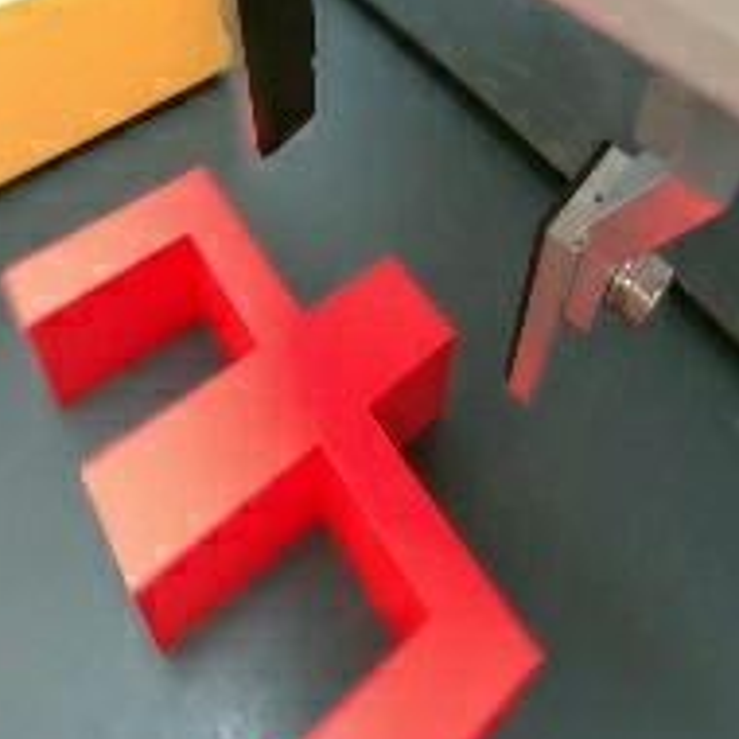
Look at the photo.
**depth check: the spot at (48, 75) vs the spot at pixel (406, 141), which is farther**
the spot at pixel (406, 141)

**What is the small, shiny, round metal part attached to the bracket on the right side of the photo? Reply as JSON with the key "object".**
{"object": "screw"}

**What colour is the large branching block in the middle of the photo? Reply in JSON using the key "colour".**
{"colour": "red"}

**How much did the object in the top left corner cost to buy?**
The photo doesn't show what that object cost, so I can't tell.

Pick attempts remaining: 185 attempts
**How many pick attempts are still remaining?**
There are 185 pick attempts remaining.

